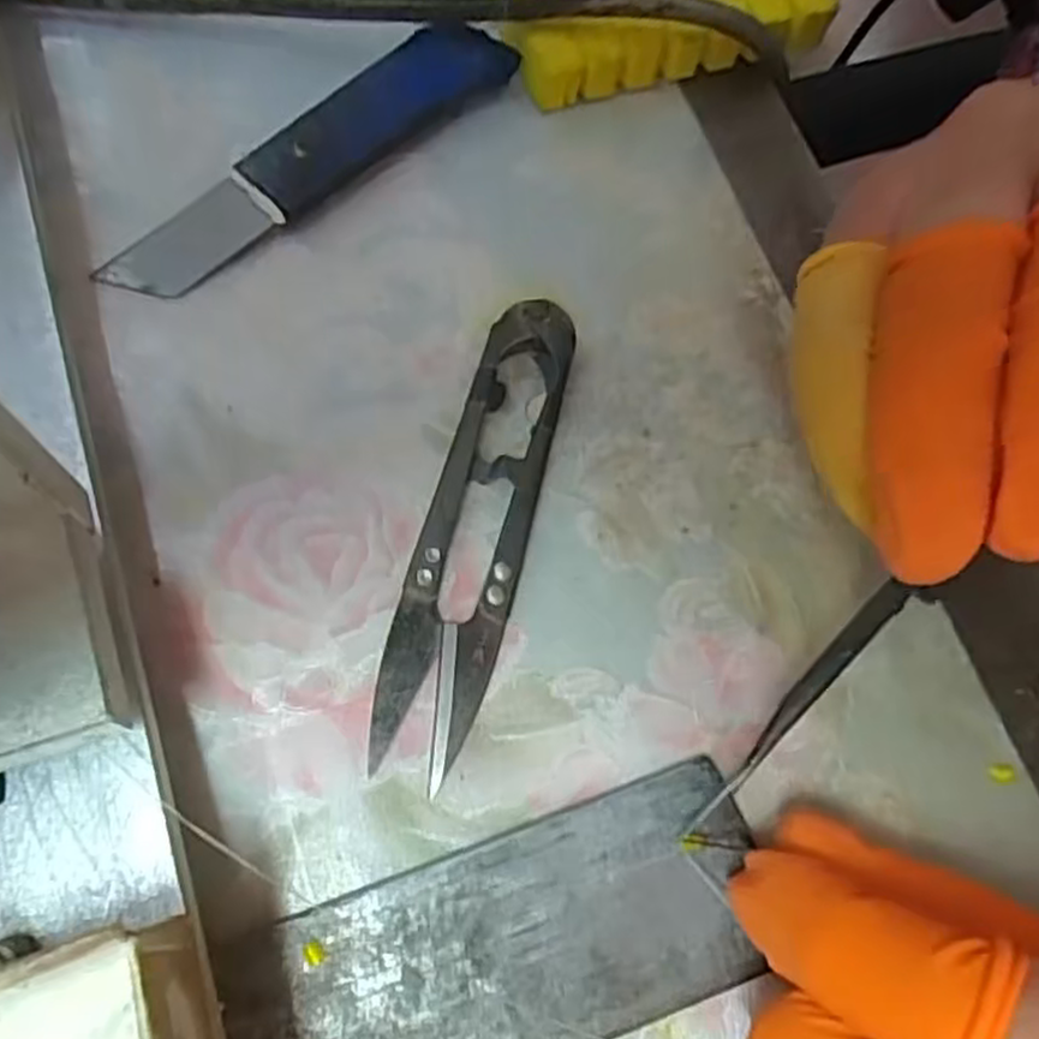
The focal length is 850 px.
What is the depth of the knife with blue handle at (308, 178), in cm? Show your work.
Opposite edges: (112, 287), (493, 36)
Real size ~ 10.8 cm
Size in the image = sqrt((493 - 112)**2 + (287 - 36)**2) = 456 px
Distance from the camera = focal length * real size / size in the image = 850 * 10.8 / 456 = 20.1 cm
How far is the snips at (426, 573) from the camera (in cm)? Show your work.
Opposite edges: (563, 310), (428, 789)
Real size ~ 10.1 cm
Size in the image = sqrt((563 - 428)**2 + (789 - 310)**2) = 498 px
Distance from the camera = focal length * real size / size in the image = 850 * 10.1 / 498 = 17.2 cm
